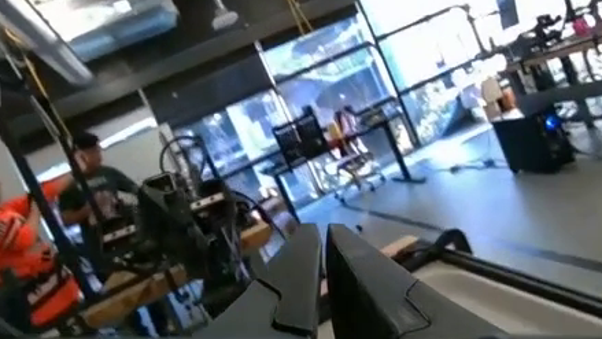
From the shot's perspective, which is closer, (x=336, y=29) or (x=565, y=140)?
(x=565, y=140)

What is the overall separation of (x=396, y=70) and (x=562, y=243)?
133.22 inches

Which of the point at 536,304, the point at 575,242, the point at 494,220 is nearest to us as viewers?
the point at 536,304

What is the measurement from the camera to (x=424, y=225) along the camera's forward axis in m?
3.69

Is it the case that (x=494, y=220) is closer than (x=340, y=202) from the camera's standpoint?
Yes

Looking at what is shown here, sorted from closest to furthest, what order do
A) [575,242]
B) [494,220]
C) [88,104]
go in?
[575,242] < [494,220] < [88,104]

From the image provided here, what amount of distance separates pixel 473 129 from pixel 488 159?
119.7 cm

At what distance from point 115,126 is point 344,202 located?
9.129ft

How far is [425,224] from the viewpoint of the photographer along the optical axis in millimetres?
3724

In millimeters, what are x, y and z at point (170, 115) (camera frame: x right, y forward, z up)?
(-1500, 5095, 615)

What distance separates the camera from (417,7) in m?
5.53

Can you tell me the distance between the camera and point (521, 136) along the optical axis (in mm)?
3782

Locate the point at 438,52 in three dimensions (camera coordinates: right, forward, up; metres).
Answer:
(1.696, 5.578, 1.444)

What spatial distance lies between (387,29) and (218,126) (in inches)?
93.01

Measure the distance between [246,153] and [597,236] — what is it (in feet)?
11.81

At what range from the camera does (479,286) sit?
2.153ft

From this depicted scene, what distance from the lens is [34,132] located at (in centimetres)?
339.7

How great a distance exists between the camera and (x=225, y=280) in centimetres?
71.5

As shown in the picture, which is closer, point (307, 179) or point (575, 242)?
point (575, 242)

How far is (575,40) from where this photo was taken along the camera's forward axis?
133.11 inches

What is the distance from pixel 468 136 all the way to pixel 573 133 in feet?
5.96

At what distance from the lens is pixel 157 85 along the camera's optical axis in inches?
199.80

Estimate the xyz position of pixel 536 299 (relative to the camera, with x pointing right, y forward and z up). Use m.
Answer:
(0.299, 0.567, -0.165)
